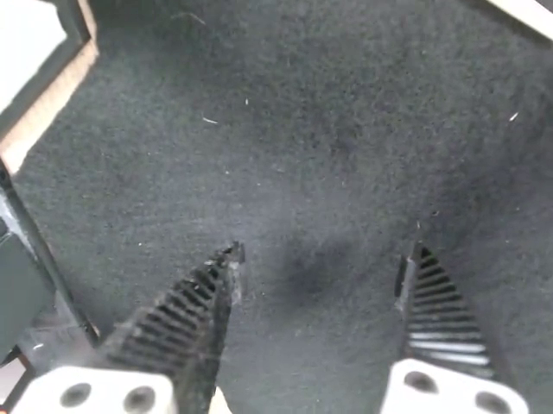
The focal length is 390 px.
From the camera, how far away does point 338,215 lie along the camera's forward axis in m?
0.153

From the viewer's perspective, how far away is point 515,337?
18.3 cm

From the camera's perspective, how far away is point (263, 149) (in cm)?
14.0

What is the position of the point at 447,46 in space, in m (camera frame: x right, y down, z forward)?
(0.053, -0.047, 0.120)

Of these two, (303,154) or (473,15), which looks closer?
(473,15)

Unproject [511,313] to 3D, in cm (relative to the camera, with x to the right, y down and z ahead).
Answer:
(10.7, 5.0, 17.6)

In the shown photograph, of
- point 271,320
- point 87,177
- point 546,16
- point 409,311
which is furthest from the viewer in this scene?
point 271,320

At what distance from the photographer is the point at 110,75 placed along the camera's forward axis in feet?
0.420

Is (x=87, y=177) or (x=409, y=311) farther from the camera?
(x=87, y=177)

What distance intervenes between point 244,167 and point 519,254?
11.6cm

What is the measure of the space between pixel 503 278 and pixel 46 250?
7.50 inches

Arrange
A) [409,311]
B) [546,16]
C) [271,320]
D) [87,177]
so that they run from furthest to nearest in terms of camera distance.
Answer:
[271,320]
[87,177]
[546,16]
[409,311]

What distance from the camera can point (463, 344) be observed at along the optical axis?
82 mm

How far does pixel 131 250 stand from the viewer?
0.163 meters

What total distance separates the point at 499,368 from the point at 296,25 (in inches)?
4.05

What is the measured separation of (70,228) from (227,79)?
0.291 feet

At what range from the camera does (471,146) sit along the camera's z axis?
0.450 feet

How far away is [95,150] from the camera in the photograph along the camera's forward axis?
141 millimetres

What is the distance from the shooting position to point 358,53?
12.3 centimetres

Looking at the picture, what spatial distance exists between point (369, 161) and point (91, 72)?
9.8 cm

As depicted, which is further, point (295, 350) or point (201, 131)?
point (295, 350)

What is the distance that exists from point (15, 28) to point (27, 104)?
2.6cm

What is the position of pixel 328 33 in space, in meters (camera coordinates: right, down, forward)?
(0.017, -0.051, 0.120)
